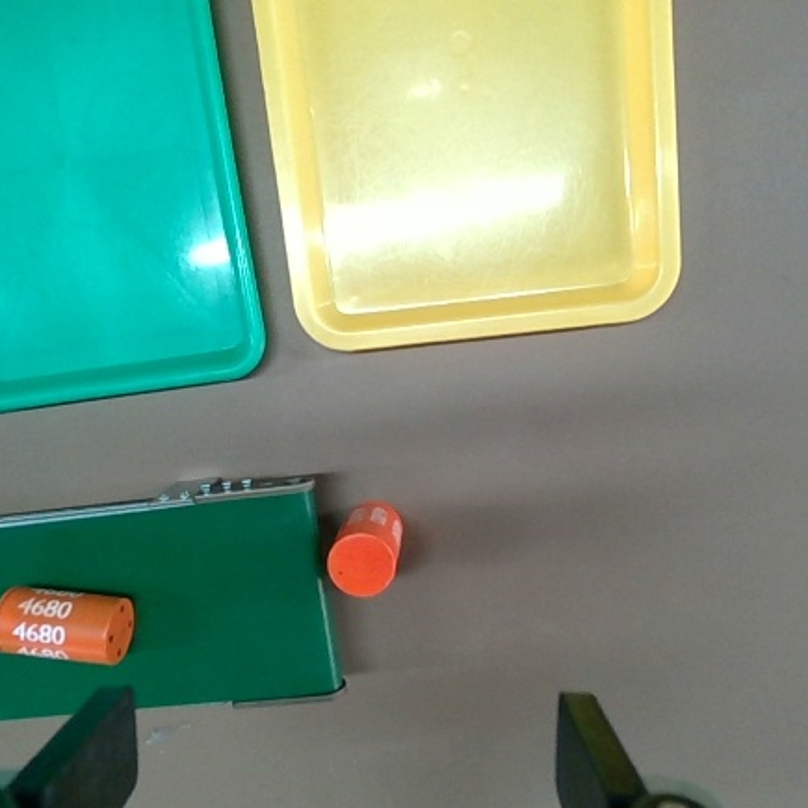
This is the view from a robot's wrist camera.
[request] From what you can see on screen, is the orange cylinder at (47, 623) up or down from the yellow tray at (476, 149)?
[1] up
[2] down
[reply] 2
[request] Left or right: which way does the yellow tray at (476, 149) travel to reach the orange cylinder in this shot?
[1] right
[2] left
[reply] 2
